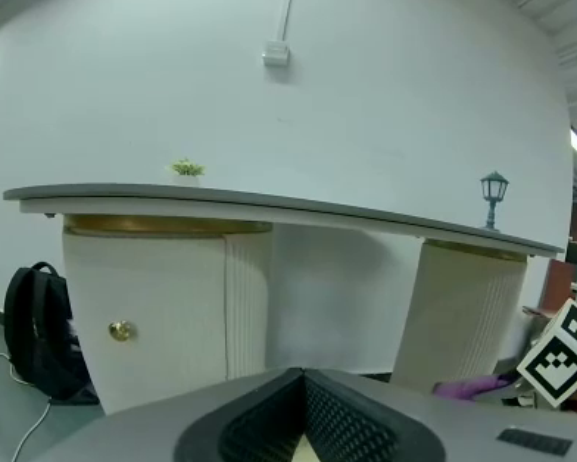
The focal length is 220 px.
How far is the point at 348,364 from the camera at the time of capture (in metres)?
0.831

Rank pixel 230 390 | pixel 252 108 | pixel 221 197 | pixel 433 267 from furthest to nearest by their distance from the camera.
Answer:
pixel 252 108 > pixel 433 267 > pixel 221 197 > pixel 230 390

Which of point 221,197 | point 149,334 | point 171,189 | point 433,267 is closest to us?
point 171,189

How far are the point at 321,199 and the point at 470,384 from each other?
674 millimetres

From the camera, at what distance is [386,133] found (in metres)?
0.773

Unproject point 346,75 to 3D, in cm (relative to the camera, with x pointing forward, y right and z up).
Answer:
(75.2, 20.8, 59.6)

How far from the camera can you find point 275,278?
791 millimetres

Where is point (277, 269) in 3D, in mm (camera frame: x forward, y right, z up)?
(789, -41, -140)

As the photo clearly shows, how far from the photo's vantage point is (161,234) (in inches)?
9.51

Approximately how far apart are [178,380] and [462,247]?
582mm

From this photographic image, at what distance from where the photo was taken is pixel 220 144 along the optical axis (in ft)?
2.477

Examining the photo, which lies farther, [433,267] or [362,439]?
[433,267]

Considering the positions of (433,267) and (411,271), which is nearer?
(433,267)

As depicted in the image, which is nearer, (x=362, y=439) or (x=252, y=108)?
(x=362, y=439)

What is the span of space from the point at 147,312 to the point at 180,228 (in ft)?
0.369

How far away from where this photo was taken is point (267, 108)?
0.752 meters

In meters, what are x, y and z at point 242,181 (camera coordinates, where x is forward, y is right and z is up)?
(0.767, -0.161, 0.172)

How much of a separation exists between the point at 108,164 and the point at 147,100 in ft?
0.924

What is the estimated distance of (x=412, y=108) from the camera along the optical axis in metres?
0.769

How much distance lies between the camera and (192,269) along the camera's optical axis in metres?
0.264

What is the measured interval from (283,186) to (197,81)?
0.511 meters

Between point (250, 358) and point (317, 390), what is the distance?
33.2 cm

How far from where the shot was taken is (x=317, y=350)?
819mm
